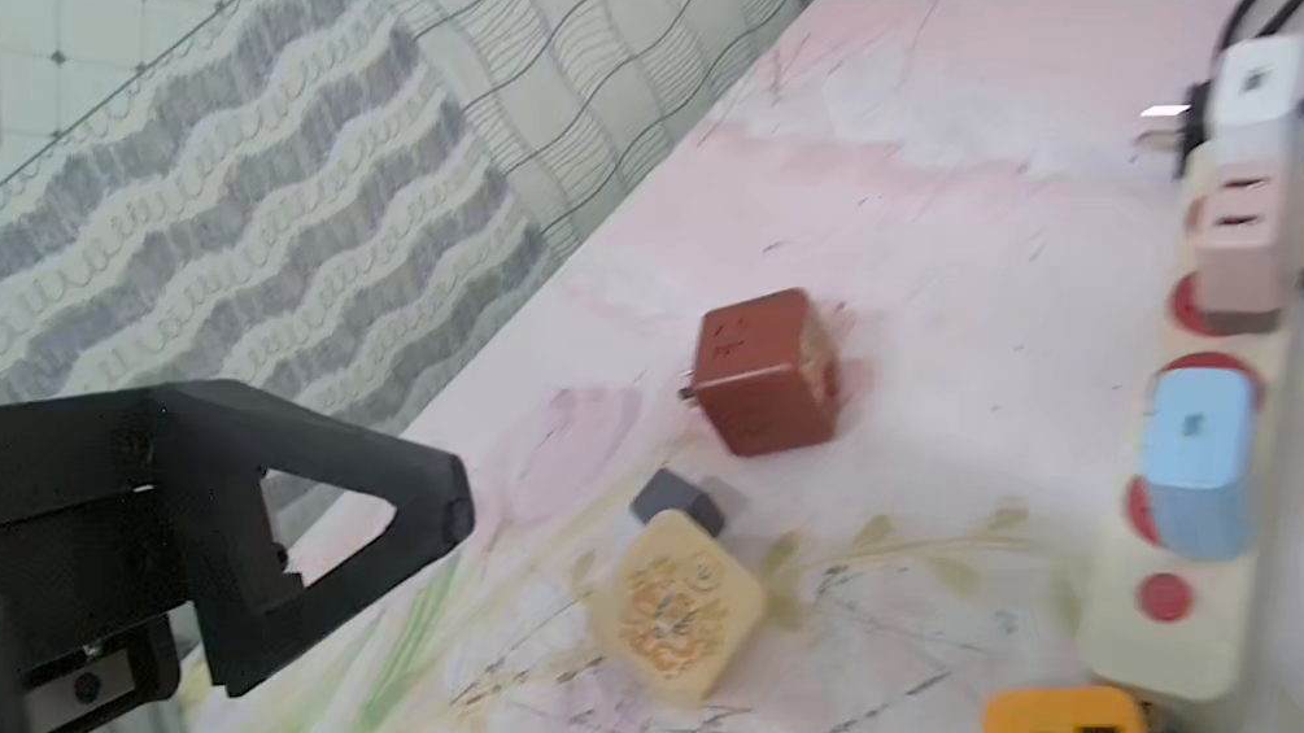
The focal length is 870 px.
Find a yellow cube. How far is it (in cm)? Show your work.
Location: (675, 623)
Edge pixels: (621, 559), (731, 659)
Size in the image = √((731 − 621)² + (659 − 559)²) = 149 px
Real size ≈ 5.6 cm
Distance = focal length × real size / size in the image = 870 × 5.6 / 149 = 32.7 cm
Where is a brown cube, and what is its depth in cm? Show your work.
Location: (764, 370)
Edge pixels: (741, 303), (783, 451)
Size in the image = √((783 − 741)² + (451 − 303)²) = 154 px
Real size ≈ 7.3 cm
Distance = focal length × real size / size in the image = 870 × 7.3 / 154 = 41.2 cm
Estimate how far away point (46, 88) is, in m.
0.490
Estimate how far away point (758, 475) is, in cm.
44.8
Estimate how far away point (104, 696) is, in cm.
18.3
